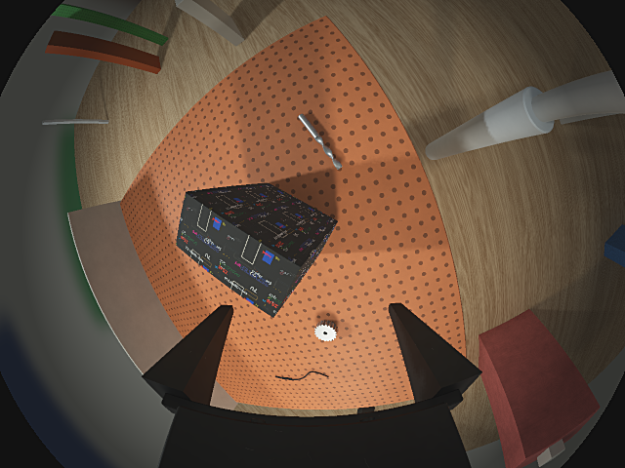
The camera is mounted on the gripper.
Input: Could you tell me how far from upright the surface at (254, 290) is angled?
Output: ~90°
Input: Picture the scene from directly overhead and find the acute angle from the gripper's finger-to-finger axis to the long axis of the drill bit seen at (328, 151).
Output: ~55°
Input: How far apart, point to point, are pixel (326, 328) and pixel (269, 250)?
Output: ~11.0 inches
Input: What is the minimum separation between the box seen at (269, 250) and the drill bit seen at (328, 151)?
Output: ~2.9 inches
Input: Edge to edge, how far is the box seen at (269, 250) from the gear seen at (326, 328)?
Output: ~5.6 inches
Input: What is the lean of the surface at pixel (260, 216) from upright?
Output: ~0°
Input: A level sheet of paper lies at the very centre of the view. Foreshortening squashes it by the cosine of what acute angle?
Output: ~22°
